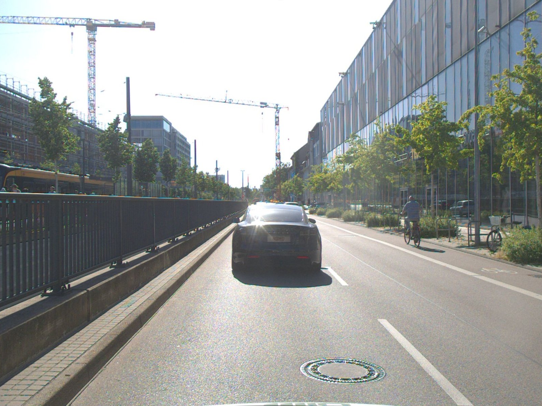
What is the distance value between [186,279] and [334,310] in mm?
3653

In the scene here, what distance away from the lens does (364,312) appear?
7.45 m

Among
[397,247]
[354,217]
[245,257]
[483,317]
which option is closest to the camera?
[483,317]

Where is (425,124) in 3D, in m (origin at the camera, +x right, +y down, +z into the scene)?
(7.09, -3.43, 25.00)

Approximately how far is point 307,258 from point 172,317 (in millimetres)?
4449

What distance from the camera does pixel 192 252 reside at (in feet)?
45.6

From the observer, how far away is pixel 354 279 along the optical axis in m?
10.6

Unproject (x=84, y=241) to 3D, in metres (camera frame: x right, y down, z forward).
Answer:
(-2.22, 0.44, 6.53)

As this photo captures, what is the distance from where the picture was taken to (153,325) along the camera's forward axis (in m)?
6.62

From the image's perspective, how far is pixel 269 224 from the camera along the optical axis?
1108 cm

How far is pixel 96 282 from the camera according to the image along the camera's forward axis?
21.3 ft

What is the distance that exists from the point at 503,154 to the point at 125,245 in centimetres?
1248

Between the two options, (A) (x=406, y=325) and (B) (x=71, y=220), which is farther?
(A) (x=406, y=325)

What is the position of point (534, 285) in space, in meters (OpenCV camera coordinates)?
(5.03, 1.49, 10.39)

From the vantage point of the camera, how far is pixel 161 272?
1001 centimetres

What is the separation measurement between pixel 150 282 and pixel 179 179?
2214 inches

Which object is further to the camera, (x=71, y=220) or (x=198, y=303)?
(x=198, y=303)

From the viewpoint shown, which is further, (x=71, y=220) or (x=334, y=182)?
(x=334, y=182)

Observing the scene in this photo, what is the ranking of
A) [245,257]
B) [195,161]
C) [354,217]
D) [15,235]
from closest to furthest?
[15,235], [245,257], [354,217], [195,161]

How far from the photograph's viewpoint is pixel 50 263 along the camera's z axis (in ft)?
18.2

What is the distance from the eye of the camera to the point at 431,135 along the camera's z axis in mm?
24750

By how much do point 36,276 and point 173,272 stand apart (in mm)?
5009

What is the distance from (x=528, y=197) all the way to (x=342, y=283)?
1631 centimetres
